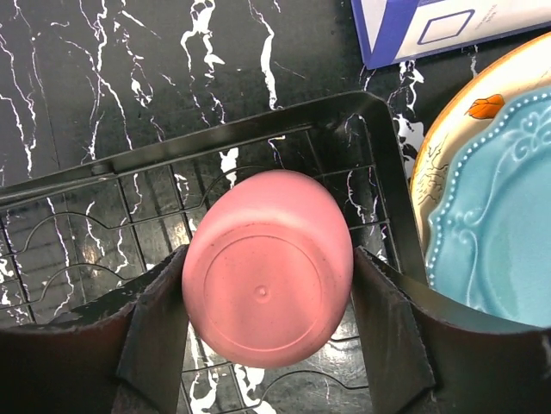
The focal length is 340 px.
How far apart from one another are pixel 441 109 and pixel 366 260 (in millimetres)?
146

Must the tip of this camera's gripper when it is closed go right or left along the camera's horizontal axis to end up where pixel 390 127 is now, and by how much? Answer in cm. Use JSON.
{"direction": "right", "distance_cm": 5.5}

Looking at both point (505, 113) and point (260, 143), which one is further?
point (260, 143)

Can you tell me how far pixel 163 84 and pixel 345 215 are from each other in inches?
6.10

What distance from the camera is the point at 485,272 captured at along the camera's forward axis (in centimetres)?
19.6

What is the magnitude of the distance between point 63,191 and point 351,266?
8.80 inches

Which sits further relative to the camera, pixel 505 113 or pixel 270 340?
pixel 505 113

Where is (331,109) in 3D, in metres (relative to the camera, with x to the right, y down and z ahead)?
(0.028, -0.054, 0.180)

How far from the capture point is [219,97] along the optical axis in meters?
0.230

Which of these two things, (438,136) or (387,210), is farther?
(387,210)

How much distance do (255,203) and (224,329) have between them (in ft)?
0.135

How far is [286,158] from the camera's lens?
23.1 centimetres

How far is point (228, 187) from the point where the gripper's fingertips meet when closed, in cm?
10.0

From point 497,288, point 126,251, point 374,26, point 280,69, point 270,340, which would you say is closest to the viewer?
point 270,340

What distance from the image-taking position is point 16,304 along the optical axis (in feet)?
0.841

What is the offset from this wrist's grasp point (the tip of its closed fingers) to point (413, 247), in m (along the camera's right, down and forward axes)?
(0.073, 0.000, 0.027)

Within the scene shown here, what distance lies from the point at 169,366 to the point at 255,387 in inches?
8.93

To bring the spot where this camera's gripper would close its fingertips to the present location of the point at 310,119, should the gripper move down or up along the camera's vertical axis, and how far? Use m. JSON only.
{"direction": "up", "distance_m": 0.072}

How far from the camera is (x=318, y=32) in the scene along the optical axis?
0.221m

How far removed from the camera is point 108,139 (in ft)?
0.780

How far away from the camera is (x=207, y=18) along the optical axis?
0.738 ft

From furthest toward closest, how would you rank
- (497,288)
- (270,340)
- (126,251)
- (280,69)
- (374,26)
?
1. (126,251)
2. (280,69)
3. (497,288)
4. (374,26)
5. (270,340)

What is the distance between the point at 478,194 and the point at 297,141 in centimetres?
11.4

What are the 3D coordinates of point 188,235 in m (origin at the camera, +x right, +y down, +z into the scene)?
(-0.064, 0.017, 0.242)

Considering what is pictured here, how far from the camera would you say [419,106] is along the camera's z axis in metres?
0.222

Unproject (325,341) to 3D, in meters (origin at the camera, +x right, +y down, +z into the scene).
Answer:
(0.011, 0.032, 0.082)

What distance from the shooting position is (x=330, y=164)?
230 millimetres
